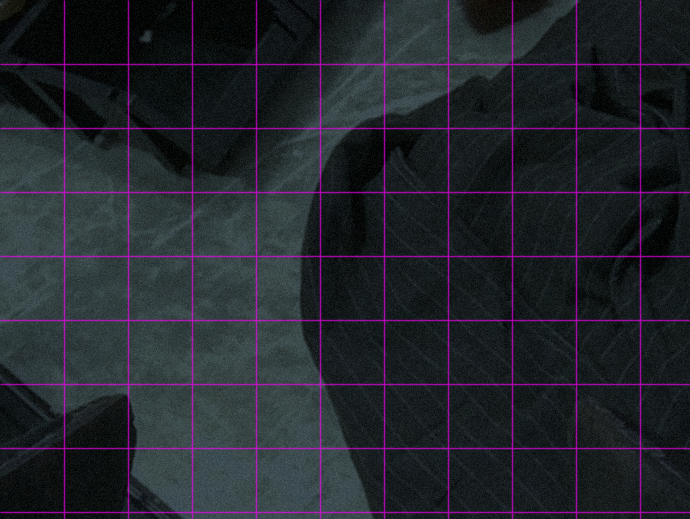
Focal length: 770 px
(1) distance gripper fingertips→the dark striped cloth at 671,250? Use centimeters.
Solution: About 22.2 cm straight-line.
